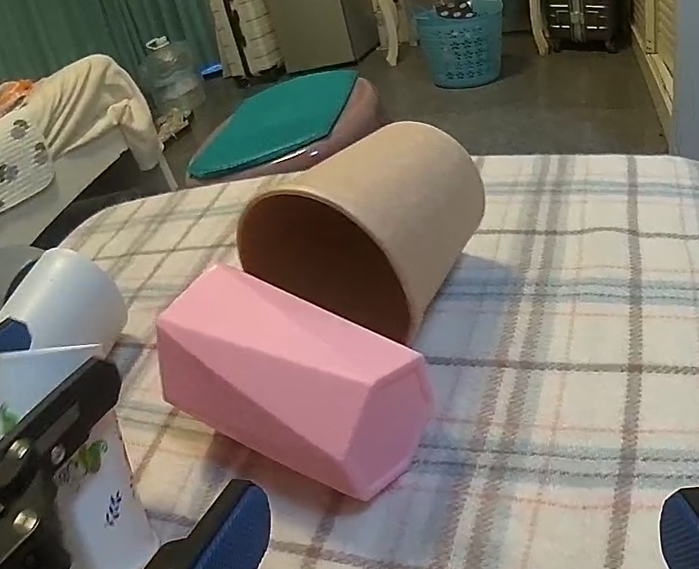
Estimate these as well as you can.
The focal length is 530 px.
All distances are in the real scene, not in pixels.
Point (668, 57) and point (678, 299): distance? about 1.626 metres
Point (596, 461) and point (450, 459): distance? about 0.052 metres
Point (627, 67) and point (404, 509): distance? about 2.155 metres
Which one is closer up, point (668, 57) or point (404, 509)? point (404, 509)
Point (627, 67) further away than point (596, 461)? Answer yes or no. yes
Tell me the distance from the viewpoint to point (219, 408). about 0.183 metres
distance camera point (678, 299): about 0.203 metres
